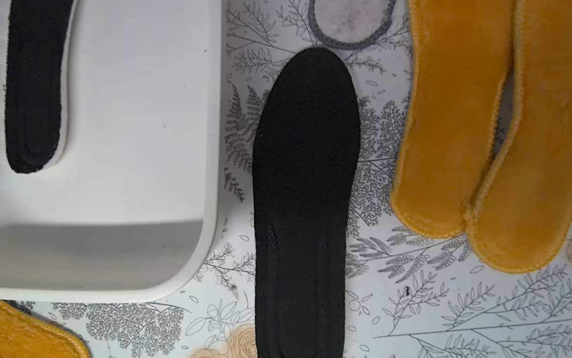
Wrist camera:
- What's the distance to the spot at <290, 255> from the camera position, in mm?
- The depth is 233mm.
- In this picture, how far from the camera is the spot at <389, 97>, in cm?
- It's roughly 25.2cm from the lens.
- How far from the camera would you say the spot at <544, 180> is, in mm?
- Maybe 222mm.
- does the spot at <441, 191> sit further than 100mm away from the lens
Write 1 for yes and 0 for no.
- 1
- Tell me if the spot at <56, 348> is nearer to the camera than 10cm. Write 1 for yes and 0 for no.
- 0
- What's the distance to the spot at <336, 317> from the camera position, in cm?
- About 22.4cm.
